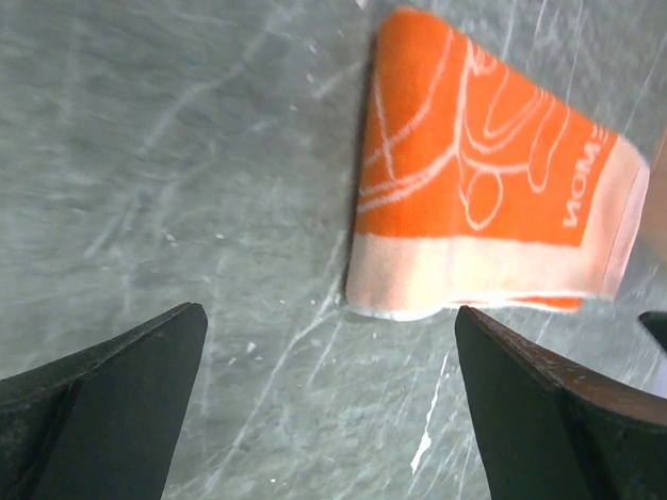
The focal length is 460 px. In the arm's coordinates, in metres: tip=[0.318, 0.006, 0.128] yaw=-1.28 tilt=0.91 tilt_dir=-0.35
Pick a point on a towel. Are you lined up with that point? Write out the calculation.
Towel: pixel (503, 186)
Spot straight below the gripper: (197, 253)
Offset right in the picture ≈ 0.237 m
Offset up in the picture ≈ 0.031 m
Picture right, in the arm's axes = (cos(yaw), sin(yaw)) = (cos(-1.28), sin(-1.28)) = (0.287, -0.958)
Picture up, in the arm's axes = (-sin(yaw), cos(yaw)) = (0.958, 0.287)
Move = offset right × picture right + offset up × picture up = 0.237 × (0.287, -0.958) + 0.031 × (0.958, 0.287) = (0.098, -0.218) m
Target = tip + move = (0.318, 0.006) + (0.098, -0.218) = (0.416, -0.212) m
Distance to move = √(0.098² + (-0.218)²) = 0.239 m
Lined up (within 0.02 m)? 0.239 ≥ 0.02, so no
